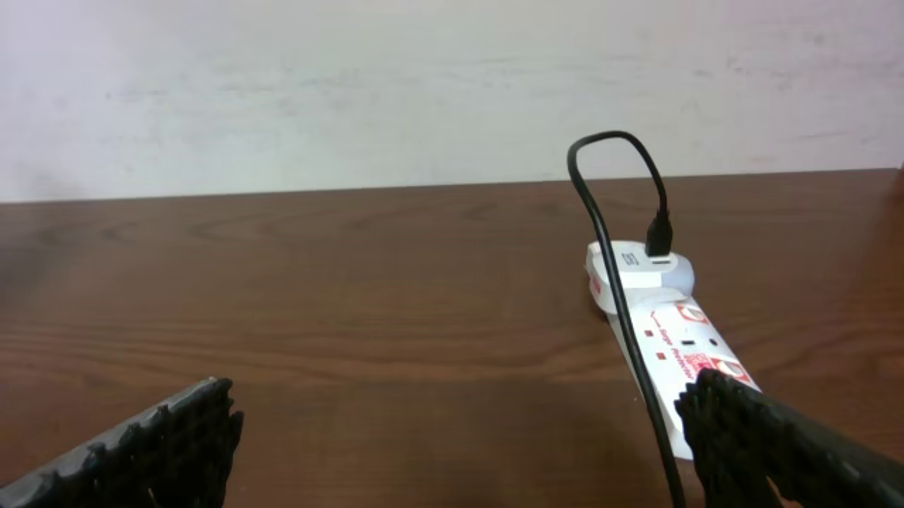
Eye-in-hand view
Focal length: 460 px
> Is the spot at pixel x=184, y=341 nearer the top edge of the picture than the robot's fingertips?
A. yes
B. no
A
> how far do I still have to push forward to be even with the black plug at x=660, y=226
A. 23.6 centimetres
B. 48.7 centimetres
A
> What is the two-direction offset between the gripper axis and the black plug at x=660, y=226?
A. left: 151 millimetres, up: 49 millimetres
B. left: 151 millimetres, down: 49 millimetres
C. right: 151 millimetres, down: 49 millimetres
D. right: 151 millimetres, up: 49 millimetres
C
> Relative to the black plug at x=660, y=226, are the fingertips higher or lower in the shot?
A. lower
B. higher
A
